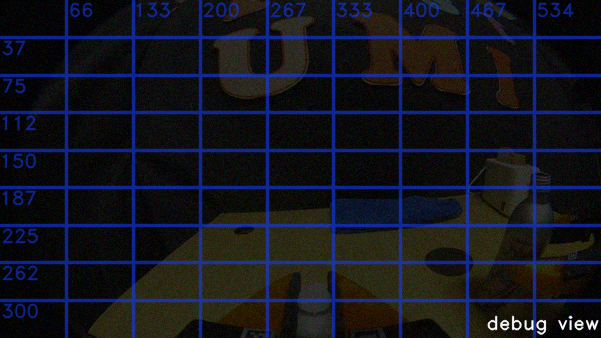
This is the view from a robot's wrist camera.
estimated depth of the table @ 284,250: 414mm.
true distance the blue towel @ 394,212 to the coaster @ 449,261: 242mm.
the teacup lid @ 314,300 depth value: 97mm.
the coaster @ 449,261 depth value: 249mm.
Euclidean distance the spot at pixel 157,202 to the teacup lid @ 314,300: 721mm.
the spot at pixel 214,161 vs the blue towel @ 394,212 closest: The blue towel @ 394,212.
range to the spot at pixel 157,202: 588mm.
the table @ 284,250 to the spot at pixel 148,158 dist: 570mm.
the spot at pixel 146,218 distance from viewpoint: 542mm.
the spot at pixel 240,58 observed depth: 523mm.
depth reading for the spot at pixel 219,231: 542mm.
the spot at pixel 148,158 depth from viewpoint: 549mm.
